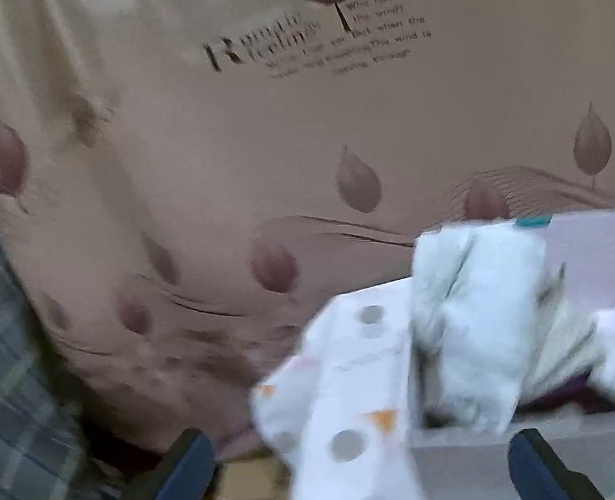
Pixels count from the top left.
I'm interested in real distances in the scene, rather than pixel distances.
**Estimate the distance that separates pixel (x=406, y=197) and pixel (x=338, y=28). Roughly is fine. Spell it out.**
two hundred twenty-one millimetres

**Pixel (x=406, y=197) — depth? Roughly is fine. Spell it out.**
four hundred sixty-four millimetres

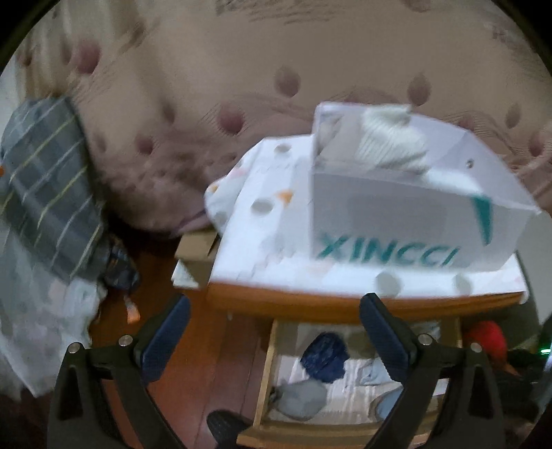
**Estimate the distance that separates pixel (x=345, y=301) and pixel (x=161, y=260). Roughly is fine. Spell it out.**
nine hundred twenty-three millimetres

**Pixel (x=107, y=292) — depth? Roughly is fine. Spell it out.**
seven hundred eighty-four millimetres

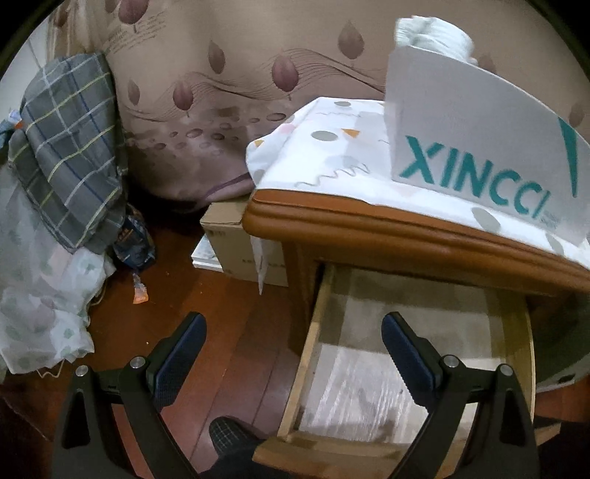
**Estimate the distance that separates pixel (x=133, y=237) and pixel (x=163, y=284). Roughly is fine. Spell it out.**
two hundred three millimetres

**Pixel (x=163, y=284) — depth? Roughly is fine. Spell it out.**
seven hundred ten millimetres

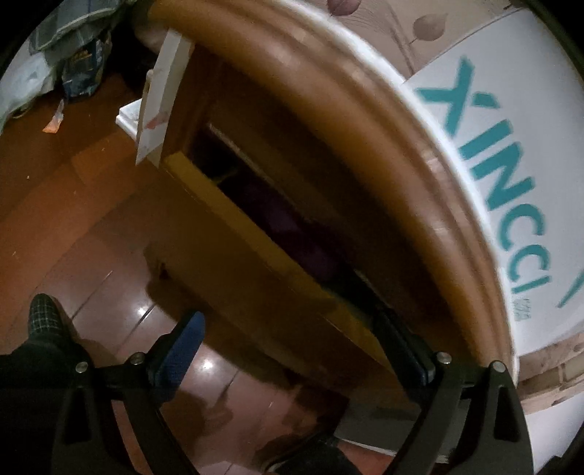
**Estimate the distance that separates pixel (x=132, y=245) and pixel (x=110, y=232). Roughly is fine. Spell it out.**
sixty-four millimetres

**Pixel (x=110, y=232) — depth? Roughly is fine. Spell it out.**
three hundred seventy-four millimetres

